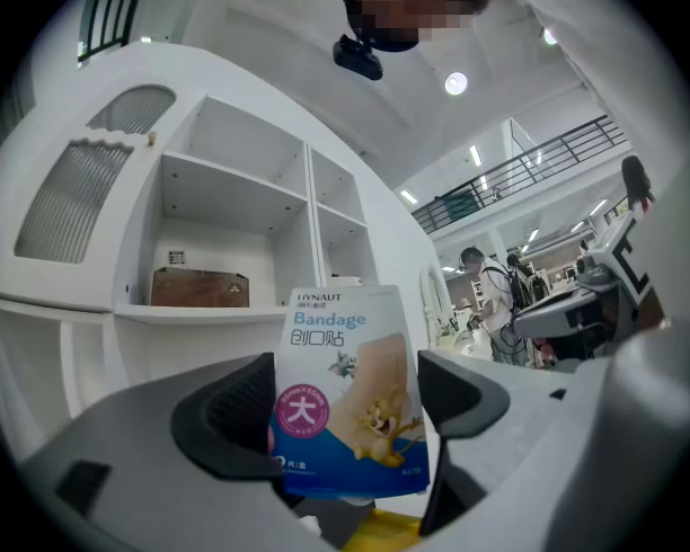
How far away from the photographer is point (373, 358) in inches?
3.34

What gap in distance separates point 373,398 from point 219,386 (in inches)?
2.65

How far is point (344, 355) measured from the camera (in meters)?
0.086

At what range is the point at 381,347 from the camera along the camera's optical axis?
0.088 meters

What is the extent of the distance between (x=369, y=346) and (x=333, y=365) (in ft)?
0.072

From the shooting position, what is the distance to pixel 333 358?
0.085 metres

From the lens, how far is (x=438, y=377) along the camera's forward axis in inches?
2.45

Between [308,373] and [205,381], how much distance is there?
0.158 feet

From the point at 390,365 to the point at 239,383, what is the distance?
0.071m

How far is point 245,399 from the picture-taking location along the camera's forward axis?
0.179ft

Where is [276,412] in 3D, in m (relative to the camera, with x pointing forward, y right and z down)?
(0.067, -0.034, 0.068)

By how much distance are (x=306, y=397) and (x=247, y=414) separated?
0.028 meters

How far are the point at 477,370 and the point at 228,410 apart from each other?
9.6 centimetres

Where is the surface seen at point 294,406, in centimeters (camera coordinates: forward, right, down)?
(6.9, -2.5, 6.3)

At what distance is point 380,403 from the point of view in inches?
2.77

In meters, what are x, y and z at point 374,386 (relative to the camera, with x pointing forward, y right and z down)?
(0.076, 0.015, 0.056)

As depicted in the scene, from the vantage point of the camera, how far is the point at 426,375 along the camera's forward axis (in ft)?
0.231

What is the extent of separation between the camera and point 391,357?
8.5 centimetres
